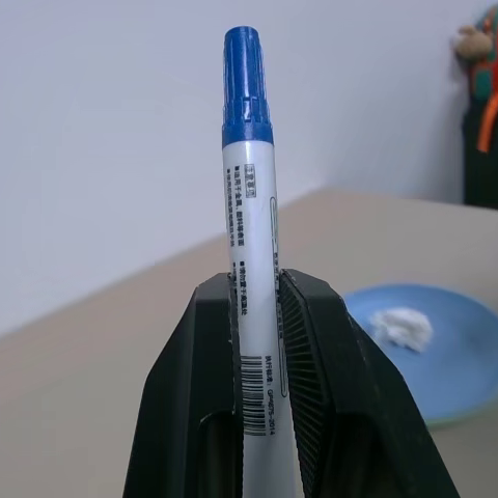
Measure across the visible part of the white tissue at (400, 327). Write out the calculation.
Actual size ≈ 3.8 cm
Opposite edges: (397, 344), (405, 308)
Apparent size = sqrt((405 - 397)^2 + (344 - 308)^2) = 37 px
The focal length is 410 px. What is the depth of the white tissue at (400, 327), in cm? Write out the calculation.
Depth = focal length * actual size / apparent size = 410 * 3.8 / 37 = 42.1 cm
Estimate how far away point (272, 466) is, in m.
0.091
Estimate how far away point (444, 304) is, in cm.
43.7
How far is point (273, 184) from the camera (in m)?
0.100
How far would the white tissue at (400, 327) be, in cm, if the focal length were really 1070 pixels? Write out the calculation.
Depth = focal length * actual size / apparent size = 1070 * 3.8 / 37 = 109.9 cm
